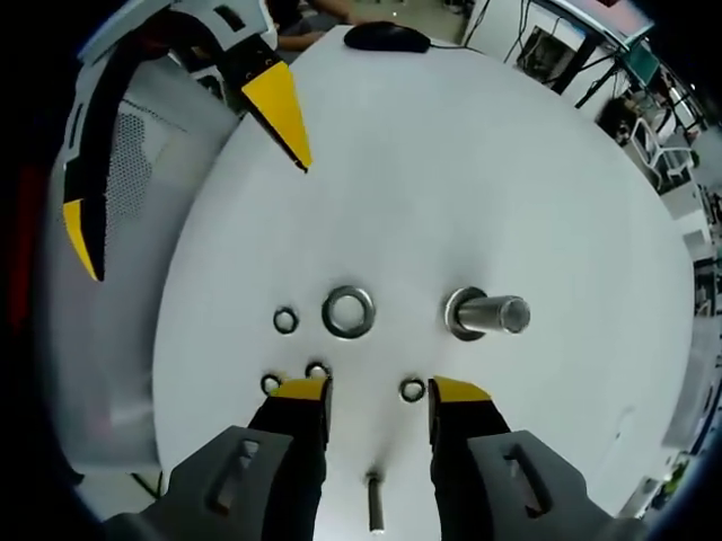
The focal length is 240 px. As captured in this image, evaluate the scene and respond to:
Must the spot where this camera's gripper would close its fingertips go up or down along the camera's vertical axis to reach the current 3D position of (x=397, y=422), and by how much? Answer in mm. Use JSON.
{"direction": "down", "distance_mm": 43}

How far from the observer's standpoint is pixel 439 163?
17.6cm

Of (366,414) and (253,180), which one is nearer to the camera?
(366,414)

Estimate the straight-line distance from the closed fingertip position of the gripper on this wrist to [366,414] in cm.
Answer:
4.3

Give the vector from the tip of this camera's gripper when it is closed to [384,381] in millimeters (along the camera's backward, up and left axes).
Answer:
(-26, -11, -6)

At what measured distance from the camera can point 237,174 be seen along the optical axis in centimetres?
17.5

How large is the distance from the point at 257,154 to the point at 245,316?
0.140m

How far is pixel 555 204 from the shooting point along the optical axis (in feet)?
0.571

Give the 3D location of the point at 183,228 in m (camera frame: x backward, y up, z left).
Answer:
(-0.170, 0.044, 0.174)

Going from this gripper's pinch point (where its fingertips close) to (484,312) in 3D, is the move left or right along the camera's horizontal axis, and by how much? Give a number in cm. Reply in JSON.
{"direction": "right", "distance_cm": 5.3}

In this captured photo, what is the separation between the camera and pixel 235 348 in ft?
0.506

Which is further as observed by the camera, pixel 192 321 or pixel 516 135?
pixel 516 135

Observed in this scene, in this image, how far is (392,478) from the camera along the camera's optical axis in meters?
0.139

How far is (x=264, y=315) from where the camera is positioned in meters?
0.158

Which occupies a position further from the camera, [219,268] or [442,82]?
[442,82]

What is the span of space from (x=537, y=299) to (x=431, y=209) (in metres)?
0.115

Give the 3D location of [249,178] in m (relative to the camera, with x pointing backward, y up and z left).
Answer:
(-0.174, 0.083, 0.103)

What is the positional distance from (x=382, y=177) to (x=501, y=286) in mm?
123

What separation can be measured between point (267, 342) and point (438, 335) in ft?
0.393

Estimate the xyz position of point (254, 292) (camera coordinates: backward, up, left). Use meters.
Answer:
(-0.160, -0.013, 0.084)

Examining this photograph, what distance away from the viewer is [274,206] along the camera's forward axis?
17.0cm

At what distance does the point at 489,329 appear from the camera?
10.7 centimetres

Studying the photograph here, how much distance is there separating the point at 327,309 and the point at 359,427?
89 mm

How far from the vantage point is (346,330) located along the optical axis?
0.157m

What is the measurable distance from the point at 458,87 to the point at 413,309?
0.248 meters
